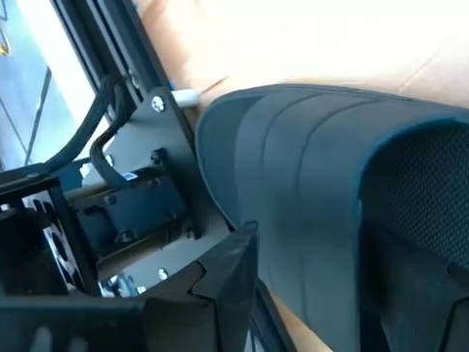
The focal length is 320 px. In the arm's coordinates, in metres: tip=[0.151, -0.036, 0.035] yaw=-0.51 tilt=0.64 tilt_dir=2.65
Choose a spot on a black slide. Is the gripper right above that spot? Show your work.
Black slide: pixel (410, 196)
Going straight down, the gripper lands at: (302, 234)
Error right in the picture ≈ 0.028 m
Error up in the picture ≈ 0.012 m
Picture right, in the arm's axes = (cos(yaw), sin(yaw)) = (cos(-0.51), sin(-0.51)) = (0.873, -0.488)
Picture up, in the arm's axes = (-sin(yaw), cos(yaw)) = (0.488, 0.873)
Move = error right × picture right + error up × picture up = 0.028 × (0.873, -0.488) + 0.012 × (0.488, 0.873) = (0.030, -0.003) m
New position = tip + move = (0.151, -0.036) + (0.030, -0.003) = (0.181, -0.039) m
Distance to move = √(0.030² + (-0.003)²) = 0.030 m
Lined up (within 0.02 m)? 0.030 ≥ 0.02, so no
